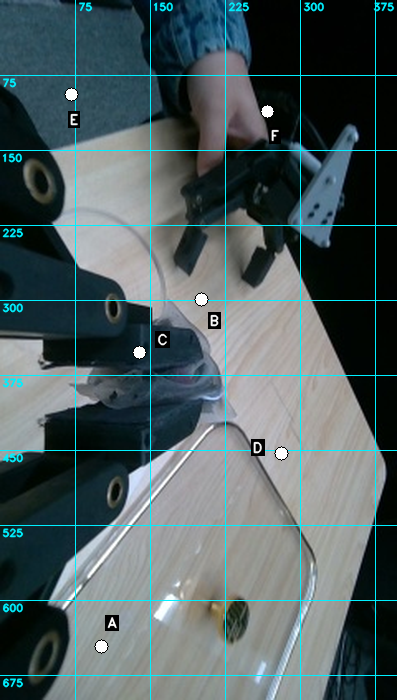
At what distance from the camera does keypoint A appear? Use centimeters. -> 24.1
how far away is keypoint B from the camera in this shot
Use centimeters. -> 34.9
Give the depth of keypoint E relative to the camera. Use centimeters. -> 102.4
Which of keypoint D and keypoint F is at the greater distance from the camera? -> keypoint D
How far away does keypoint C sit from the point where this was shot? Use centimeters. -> 7.4
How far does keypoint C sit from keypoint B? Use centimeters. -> 27.9
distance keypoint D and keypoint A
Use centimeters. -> 24.3
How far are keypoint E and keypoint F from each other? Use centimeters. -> 95.6
